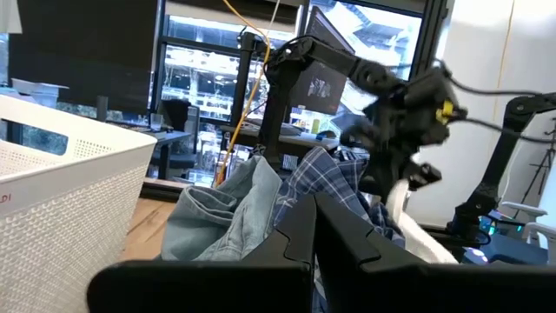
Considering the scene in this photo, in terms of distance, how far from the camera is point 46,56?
270.6cm

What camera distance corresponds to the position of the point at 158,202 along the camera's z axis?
27.99 inches

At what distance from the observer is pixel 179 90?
124.54 inches

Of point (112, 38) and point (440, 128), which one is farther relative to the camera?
point (112, 38)

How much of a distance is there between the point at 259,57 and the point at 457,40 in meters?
2.539

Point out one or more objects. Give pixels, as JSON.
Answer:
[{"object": "white strip", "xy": [399, 204]}]

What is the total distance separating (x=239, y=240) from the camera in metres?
0.300

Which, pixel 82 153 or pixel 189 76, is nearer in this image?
pixel 82 153

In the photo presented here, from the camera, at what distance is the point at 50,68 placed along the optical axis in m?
2.719

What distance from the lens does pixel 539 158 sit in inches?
117.95

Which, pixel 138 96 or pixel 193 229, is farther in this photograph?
pixel 138 96

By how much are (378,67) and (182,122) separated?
109.67 inches

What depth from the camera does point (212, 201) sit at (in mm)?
405

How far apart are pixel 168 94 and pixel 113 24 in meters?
0.818

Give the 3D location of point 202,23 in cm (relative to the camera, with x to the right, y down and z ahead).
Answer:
(-86.3, -150.7, 310.4)

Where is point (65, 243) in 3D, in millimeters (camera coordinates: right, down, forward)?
(-163, 63, 211)

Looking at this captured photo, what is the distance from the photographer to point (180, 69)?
10.323 feet

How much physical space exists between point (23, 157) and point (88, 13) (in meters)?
3.185
